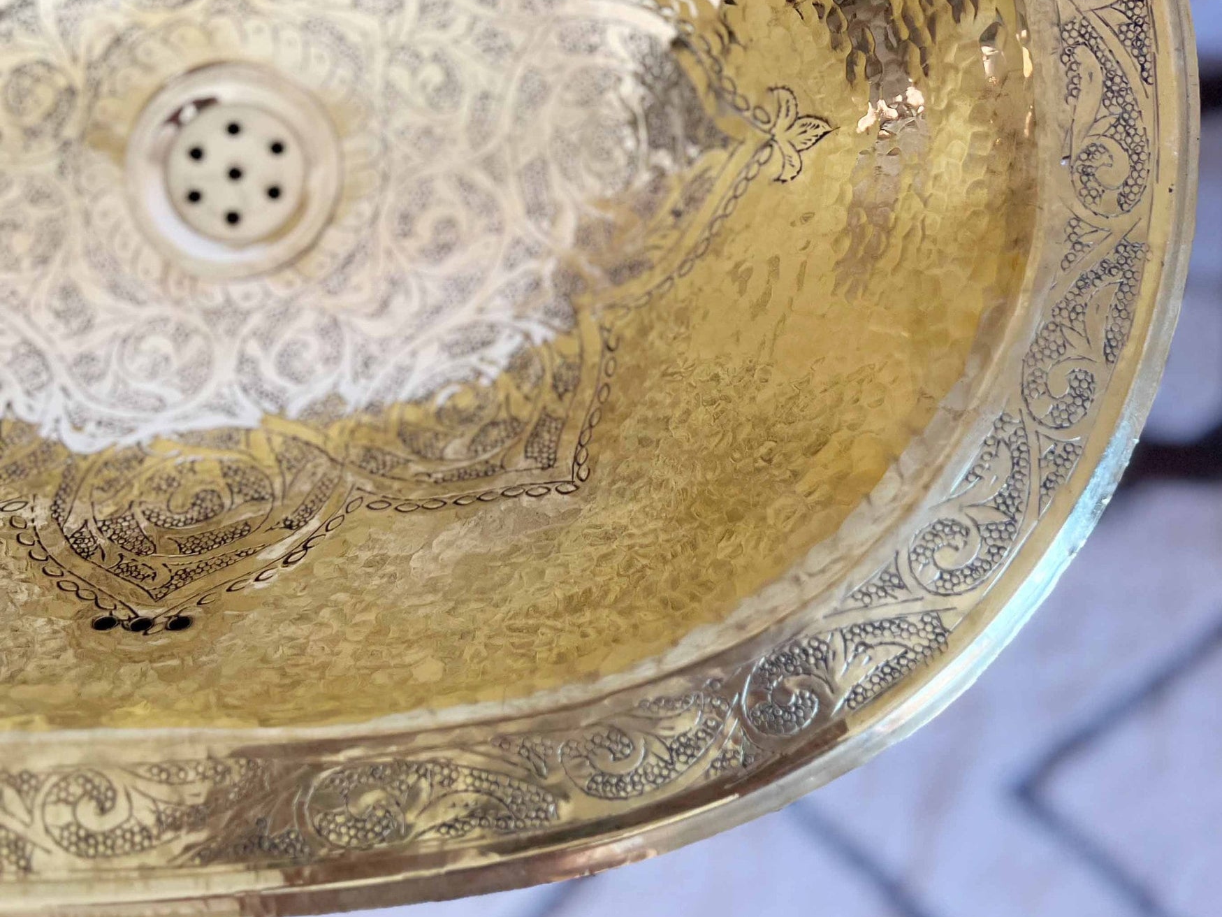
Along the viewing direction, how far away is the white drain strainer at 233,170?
Around 56.9cm
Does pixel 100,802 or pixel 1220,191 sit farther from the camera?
Pixel 1220,191
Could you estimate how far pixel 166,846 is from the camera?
Around 41.7cm
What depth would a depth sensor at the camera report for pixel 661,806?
Around 43.1cm
